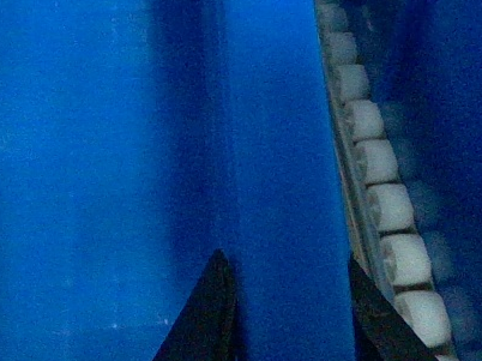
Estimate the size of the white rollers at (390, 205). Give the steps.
Actual size: about 3.1 cm
Opposite edges: (387, 183), (394, 232)
Size in pixels = sqrt((394 - 387)^2 + (232 - 183)^2) = 49 px
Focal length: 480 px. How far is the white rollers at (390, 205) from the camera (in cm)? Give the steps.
Distance from the camera = focal length * actual size / size in pixels = 480 * 3.1 / 49 = 30.4 cm
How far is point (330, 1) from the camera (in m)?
0.341
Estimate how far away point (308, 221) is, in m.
0.074
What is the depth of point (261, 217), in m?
0.074
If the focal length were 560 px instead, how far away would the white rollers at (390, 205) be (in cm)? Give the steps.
Distance from the camera = focal length * actual size / size in pixels = 560 * 3.1 / 49 = 35.4 cm
